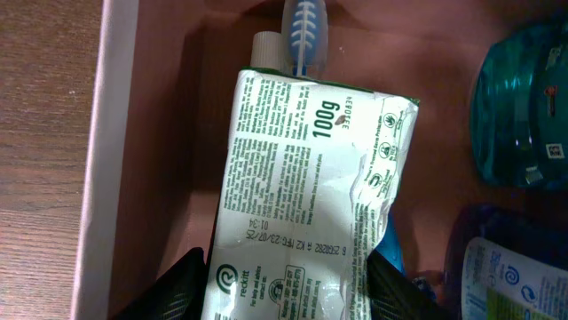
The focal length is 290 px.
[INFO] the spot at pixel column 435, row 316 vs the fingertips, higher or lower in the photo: lower
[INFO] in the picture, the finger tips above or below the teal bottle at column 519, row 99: below
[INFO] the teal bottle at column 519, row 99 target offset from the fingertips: 11 centimetres to the right, then 4 centimetres up, then 6 centimetres forward
